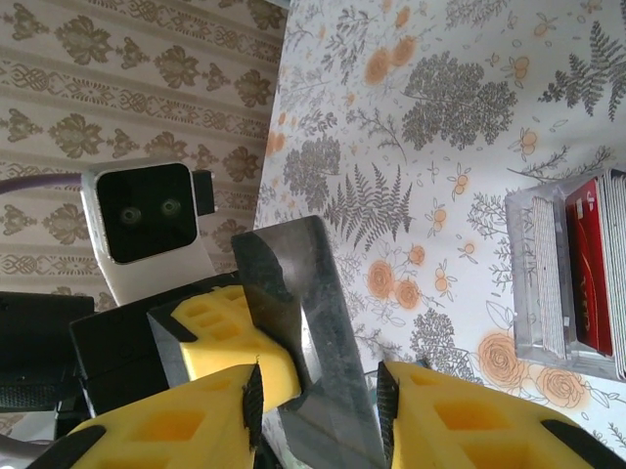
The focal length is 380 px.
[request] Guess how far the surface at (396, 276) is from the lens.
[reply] ~384 mm
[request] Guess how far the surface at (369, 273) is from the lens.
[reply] ~420 mm
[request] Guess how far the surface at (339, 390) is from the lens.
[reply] ~109 mm
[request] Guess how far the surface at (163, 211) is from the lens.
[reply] ~177 mm
